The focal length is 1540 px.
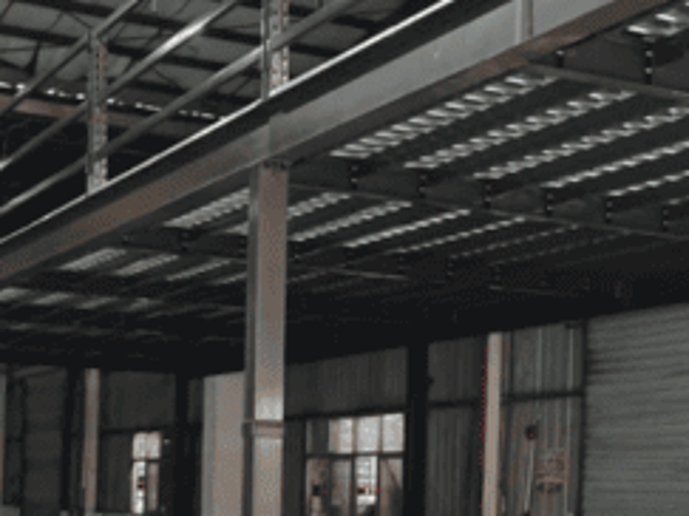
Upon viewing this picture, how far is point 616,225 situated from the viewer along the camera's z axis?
12.1 metres

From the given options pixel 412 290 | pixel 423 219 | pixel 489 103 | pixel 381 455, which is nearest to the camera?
pixel 489 103

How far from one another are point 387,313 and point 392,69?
10264mm

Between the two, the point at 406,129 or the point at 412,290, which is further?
the point at 412,290

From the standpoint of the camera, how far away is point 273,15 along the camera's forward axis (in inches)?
420

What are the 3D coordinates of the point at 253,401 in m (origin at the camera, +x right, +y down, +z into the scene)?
(-0.61, 0.97, 10.56)

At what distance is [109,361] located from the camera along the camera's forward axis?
89.1 feet

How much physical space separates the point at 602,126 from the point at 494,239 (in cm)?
467

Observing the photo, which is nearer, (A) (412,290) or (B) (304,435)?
(A) (412,290)

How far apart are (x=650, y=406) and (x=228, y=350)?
8.75 metres

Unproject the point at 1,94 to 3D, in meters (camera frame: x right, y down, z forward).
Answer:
(-5.92, -2.83, 27.22)

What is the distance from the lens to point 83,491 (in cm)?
3710

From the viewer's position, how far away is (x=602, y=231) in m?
12.4

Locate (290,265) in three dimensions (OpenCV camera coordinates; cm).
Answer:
(-52, 7, 1506)

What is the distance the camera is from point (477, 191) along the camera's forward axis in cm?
1156

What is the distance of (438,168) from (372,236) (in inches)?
107

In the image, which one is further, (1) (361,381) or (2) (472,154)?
(1) (361,381)

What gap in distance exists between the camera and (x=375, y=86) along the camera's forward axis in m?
9.23

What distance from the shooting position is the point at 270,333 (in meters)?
10.6

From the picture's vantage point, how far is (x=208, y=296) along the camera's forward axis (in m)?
18.3

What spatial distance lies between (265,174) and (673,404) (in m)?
8.16

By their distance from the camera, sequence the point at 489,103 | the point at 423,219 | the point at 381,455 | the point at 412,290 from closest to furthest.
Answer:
1. the point at 489,103
2. the point at 423,219
3. the point at 412,290
4. the point at 381,455

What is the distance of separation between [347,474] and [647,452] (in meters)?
8.42
